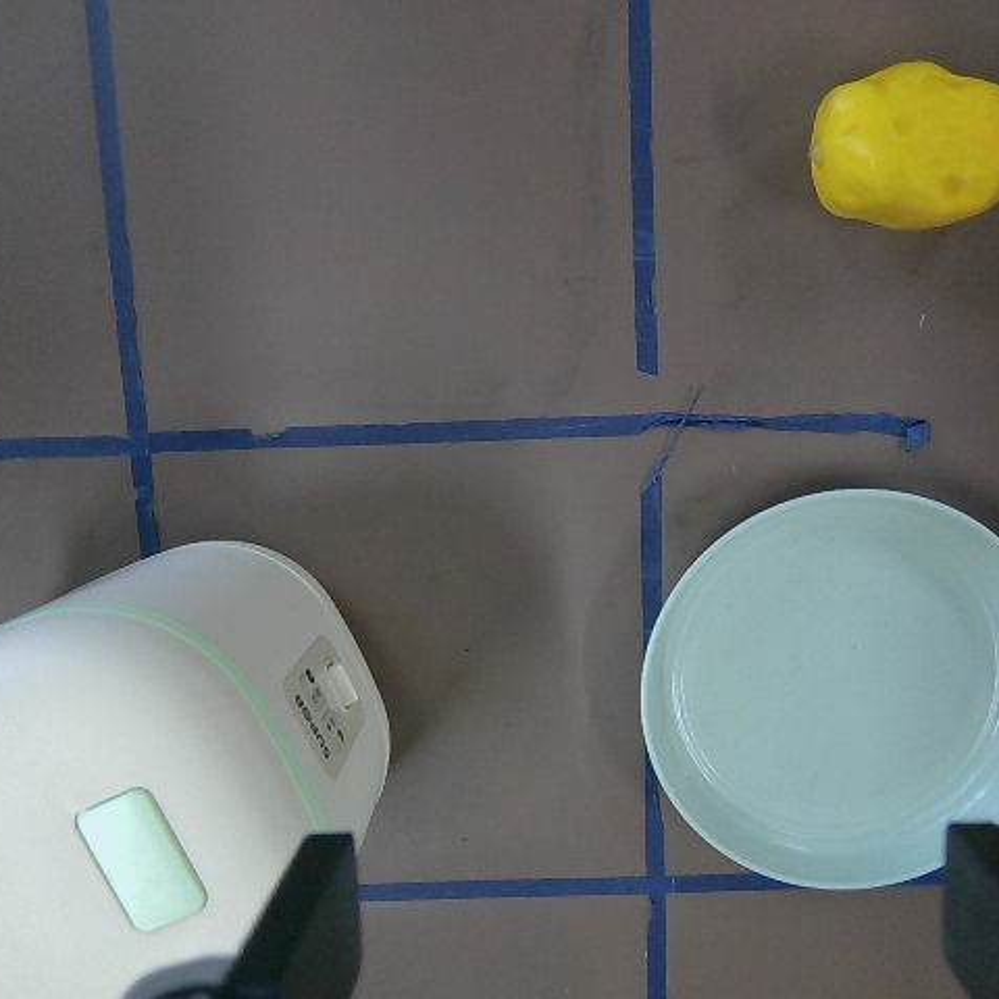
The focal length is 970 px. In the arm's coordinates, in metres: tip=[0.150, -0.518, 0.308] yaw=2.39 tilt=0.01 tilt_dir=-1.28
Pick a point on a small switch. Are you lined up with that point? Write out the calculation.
Small switch: at (338, 685)
Going straight down, the gripper lands at: (604, 551)
Gap right in the picture ≈ -0.110 m
Gap up in the picture ≈ -0.040 m
Picture right, in the arm's axes = (cos(yaw), sin(yaw)) = (cos(2.39), sin(2.39)) = (-0.731, 0.683)
Picture up, in the arm's axes = (-sin(yaw), cos(yaw)) = (-0.683, -0.731)
Move = gap right × picture right + gap up × picture up = -0.110 × (-0.731, 0.683) + (-0.040) × (-0.683, -0.731) = (0.108, -0.046) m
Goal = tip + move = (0.150, -0.518) + (0.108, -0.046) = (0.258, -0.564) m
Length of the move = √(0.108² + (-0.046)²) = 0.117 m
Lined up (within 0.02 m)? 0.117 ≥ 0.02, so no
